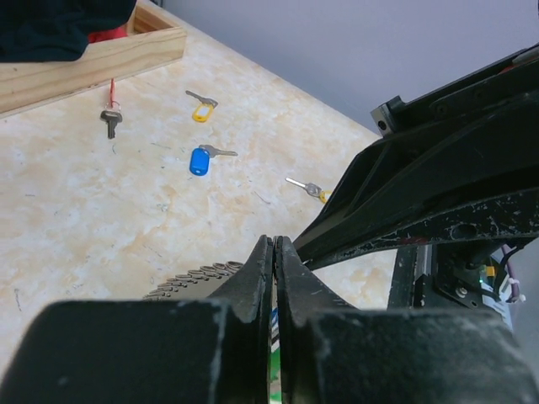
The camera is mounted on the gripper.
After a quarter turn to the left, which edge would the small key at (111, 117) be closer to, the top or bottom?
bottom
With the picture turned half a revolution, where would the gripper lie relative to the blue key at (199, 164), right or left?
left
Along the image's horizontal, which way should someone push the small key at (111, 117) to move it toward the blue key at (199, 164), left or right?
right
